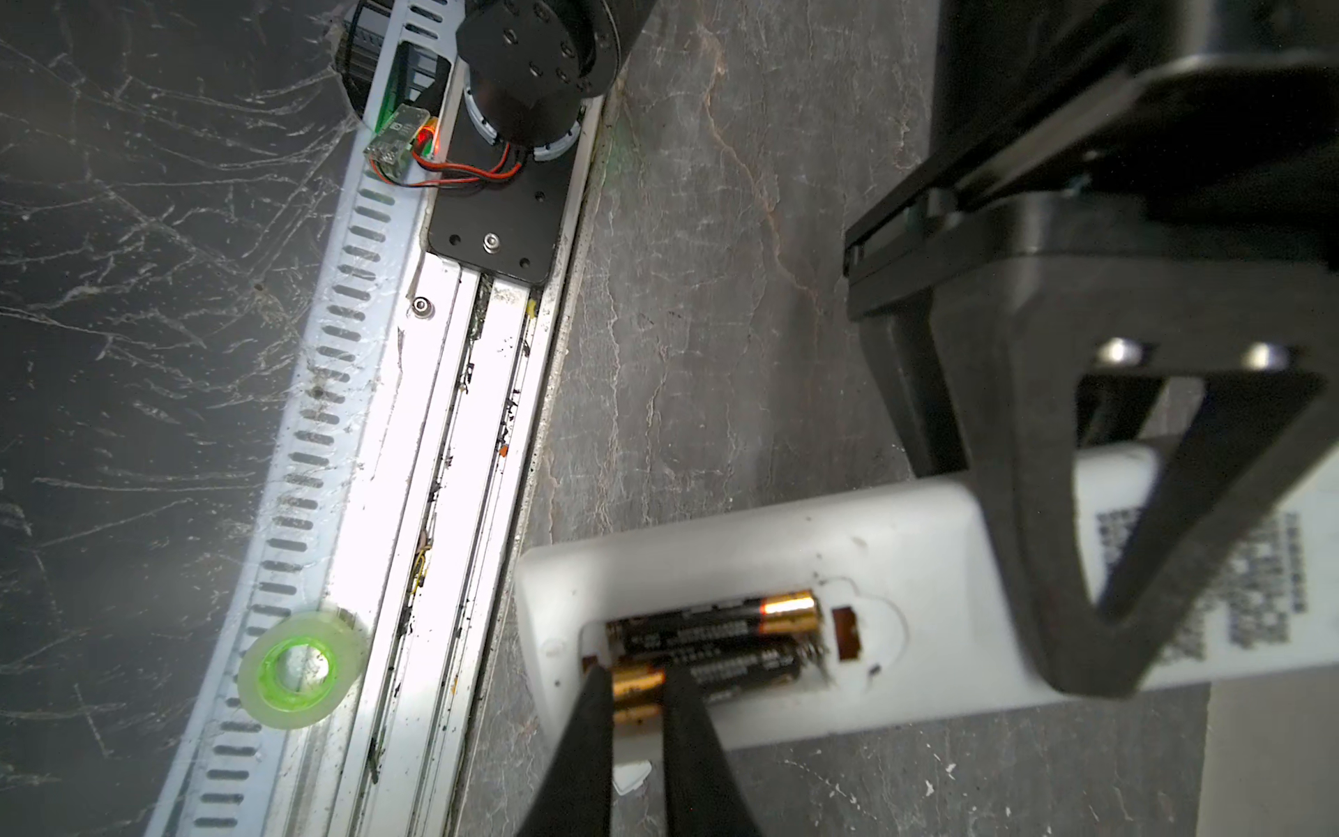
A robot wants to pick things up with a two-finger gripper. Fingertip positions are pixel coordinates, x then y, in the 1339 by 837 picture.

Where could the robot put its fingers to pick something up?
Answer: [[242, 623], [365, 704]]

